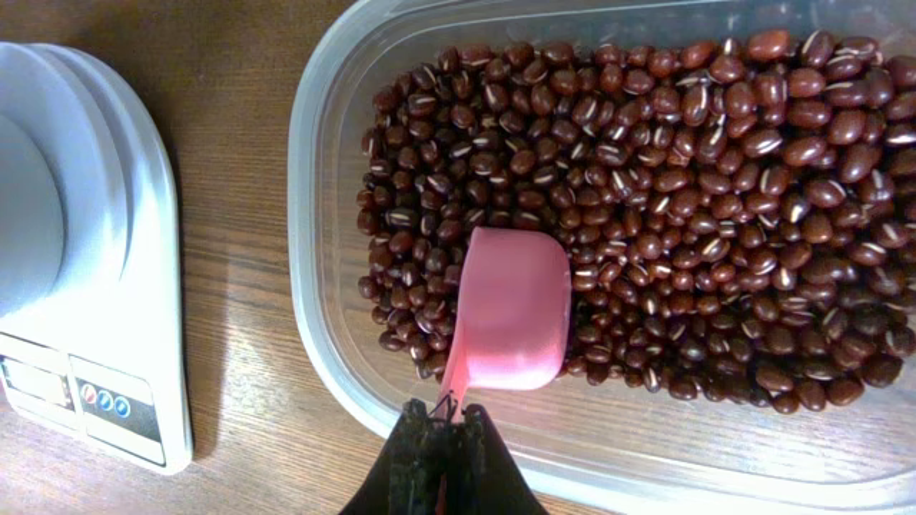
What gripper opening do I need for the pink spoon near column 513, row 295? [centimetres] It's about 2.9 cm across.
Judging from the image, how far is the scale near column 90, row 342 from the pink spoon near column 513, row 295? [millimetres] Somewhere around 253 mm.
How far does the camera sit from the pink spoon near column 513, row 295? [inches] About 4.5 in from the camera.
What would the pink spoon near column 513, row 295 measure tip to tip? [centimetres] That's around 4.0 cm.
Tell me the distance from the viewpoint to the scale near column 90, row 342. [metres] The scale near column 90, row 342 sits about 0.249 m away.
